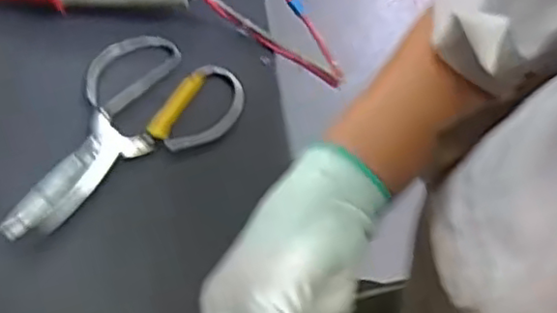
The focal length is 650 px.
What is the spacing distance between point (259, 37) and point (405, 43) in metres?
0.156

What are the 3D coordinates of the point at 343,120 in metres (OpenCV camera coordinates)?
(0.039, -0.022, 0.394)

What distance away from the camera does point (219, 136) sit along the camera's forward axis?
1.556 ft

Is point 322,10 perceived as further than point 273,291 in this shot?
Yes

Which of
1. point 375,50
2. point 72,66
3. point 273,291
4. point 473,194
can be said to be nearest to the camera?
point 473,194

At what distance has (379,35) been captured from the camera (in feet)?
5.682

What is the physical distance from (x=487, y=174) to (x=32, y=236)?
0.931 feet

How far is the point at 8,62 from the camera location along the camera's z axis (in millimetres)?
511

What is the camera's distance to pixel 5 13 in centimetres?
53.5

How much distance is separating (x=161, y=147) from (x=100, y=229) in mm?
78

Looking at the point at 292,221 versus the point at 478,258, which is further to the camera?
the point at 292,221

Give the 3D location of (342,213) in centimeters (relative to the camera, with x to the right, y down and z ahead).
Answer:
(3.4, 3.0, 34.6)

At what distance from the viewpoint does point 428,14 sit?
420 mm

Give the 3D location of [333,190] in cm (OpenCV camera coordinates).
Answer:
(2.9, 1.8, 34.7)

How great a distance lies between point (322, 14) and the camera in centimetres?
171.8

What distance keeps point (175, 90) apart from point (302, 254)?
0.703ft

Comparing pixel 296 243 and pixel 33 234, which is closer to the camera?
pixel 296 243

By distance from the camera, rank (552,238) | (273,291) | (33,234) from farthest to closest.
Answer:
(33,234) → (273,291) → (552,238)

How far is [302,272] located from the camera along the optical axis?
32.4 centimetres

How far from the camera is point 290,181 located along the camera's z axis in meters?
0.355

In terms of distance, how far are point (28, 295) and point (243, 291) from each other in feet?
0.472

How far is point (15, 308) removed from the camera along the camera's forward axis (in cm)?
37.6

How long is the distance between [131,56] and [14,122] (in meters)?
0.106
